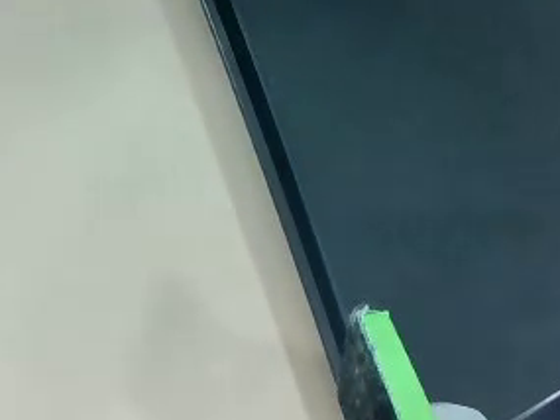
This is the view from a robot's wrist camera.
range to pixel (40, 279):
0.265m
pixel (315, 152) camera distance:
0.288m
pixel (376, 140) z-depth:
0.294m
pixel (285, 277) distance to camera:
0.290m
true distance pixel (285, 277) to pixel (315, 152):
0.052m
